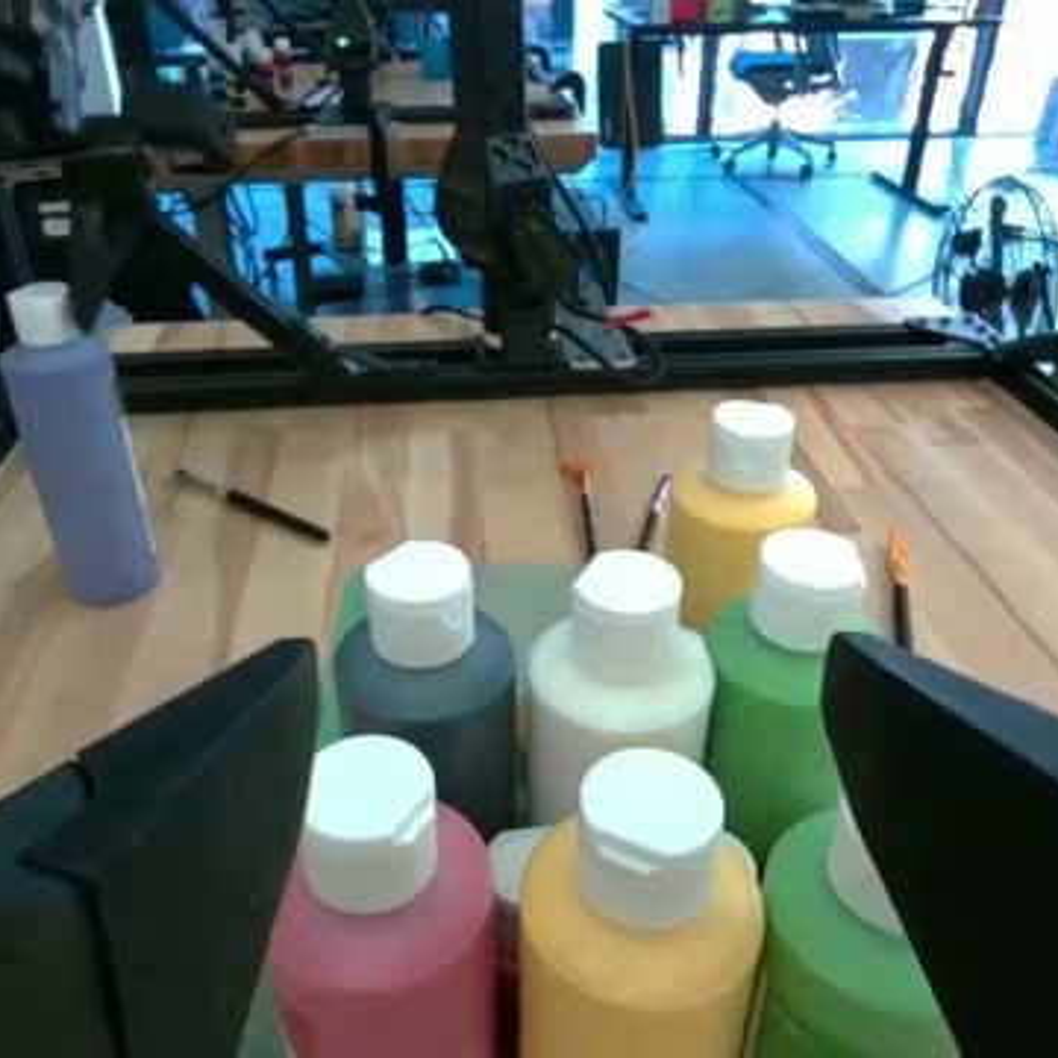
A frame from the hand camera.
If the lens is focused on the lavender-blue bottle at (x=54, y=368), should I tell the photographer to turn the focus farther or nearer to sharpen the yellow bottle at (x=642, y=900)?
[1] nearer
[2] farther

1

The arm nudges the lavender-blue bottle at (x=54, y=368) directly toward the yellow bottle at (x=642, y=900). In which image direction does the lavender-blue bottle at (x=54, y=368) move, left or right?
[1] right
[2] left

1

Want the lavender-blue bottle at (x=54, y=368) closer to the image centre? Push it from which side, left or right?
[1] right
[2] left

2

